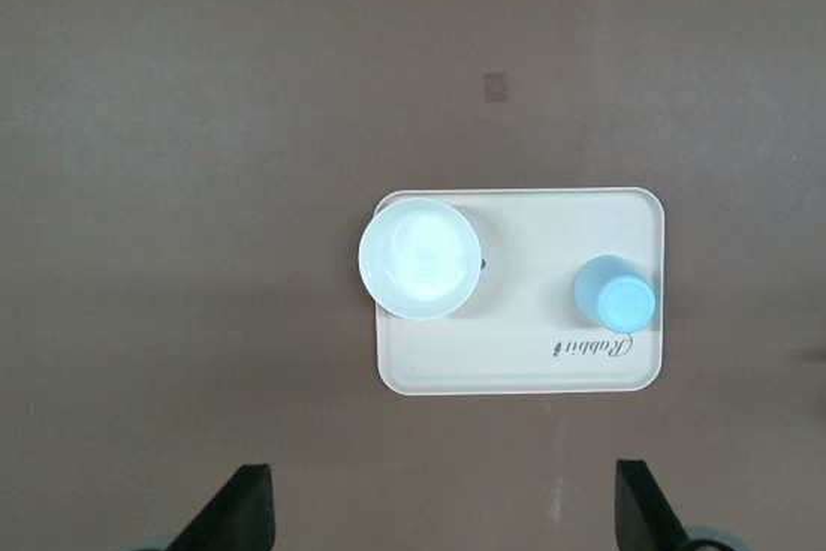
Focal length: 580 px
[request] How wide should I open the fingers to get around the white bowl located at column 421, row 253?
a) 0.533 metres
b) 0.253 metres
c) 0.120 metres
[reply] c
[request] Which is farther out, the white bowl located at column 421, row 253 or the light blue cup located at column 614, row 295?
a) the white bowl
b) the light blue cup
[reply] a
